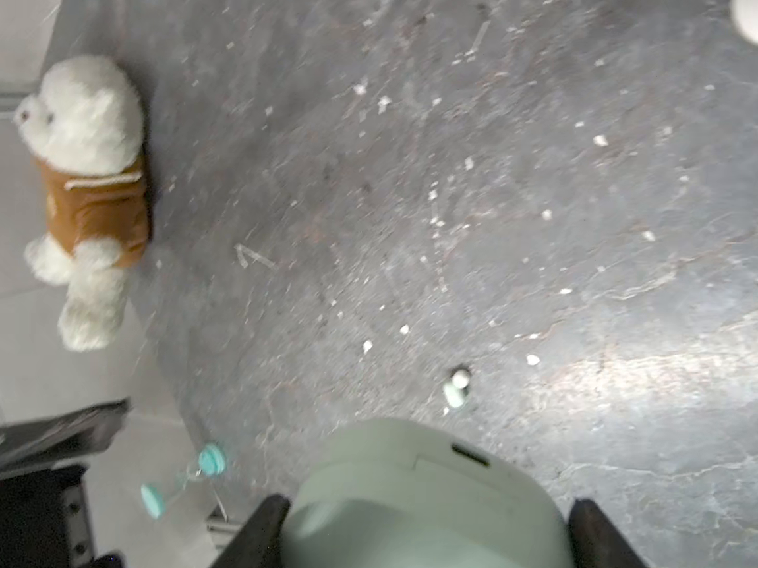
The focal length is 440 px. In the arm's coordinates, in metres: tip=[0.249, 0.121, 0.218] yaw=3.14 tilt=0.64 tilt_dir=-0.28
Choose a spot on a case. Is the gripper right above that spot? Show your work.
Case: pixel (426, 554)
Spot straight below the gripper: (425, 520)
Gap right in the image: about 0.010 m
Gap up in the image: about 0.010 m (as if seen from straight overhead; perspective puts the point's pixel below the landing spot)
Image right, in the arm's axes = (cos(yaw), sin(yaw)) = (cos(3.14), sin(3.14)) = (-1.000, 0.002)
Image up, in the arm's axes = (-sin(yaw), cos(yaw)) = (-0.002, -1.000)
Move = gap right * image right + gap up * image up = 0.010 * (-1.000, 0.002) + 0.010 * (-0.002, -1.000) = (-0.010, -0.010) m
Goal = tip + move = (0.249, 0.121) + (-0.010, -0.010) = (0.239, 0.111) m
Distance to move = sqrt((-0.010)^2 + (-0.010)^2) = 0.014 m
Lined up (within 0.02 m)? 0.014 < 0.02, so yes
